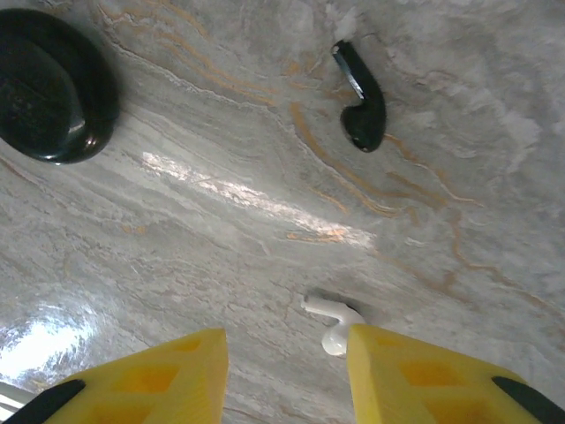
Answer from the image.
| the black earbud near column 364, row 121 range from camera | 10 centimetres |
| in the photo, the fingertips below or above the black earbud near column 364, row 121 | Below |
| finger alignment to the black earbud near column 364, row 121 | Right by 2 centimetres, up by 5 centimetres |
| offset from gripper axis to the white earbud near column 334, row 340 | Right by 2 centimetres, down by 5 centimetres |
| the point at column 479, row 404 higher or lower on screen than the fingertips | Lower |
